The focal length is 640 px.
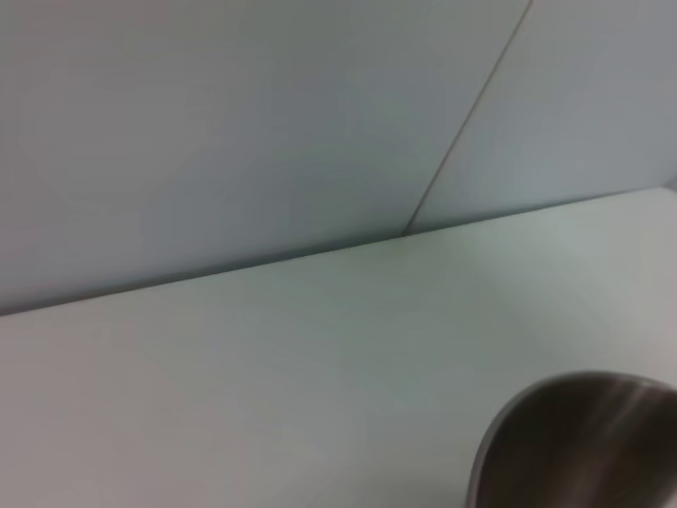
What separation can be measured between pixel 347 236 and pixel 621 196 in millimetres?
392

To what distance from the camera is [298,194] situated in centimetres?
40.1

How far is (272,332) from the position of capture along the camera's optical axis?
38.2cm

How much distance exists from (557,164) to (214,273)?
0.341m

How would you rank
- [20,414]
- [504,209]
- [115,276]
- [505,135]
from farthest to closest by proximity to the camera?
[504,209] → [505,135] → [115,276] → [20,414]

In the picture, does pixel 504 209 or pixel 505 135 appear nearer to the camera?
pixel 505 135

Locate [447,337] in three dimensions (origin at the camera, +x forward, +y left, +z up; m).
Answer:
(0.430, -0.078, -0.054)

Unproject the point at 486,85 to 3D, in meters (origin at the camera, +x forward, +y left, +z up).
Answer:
(0.434, -0.104, 0.115)

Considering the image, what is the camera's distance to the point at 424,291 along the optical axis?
0.459 meters

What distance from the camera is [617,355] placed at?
474mm

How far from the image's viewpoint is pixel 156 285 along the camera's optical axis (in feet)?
1.272

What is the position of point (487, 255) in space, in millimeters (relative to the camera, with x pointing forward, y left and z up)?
(520, -125, 1)

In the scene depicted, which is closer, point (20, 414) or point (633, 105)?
point (20, 414)

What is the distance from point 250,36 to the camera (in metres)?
0.299

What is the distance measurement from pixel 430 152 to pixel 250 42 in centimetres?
18.6

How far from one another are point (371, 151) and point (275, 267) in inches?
3.86

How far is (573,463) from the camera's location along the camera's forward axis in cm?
30.3

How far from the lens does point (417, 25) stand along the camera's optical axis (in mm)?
357

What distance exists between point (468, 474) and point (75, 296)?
0.235m

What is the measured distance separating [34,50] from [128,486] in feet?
0.610

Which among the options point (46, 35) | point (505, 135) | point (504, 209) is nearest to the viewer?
point (46, 35)

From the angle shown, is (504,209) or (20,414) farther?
(504,209)

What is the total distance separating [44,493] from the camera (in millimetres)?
274
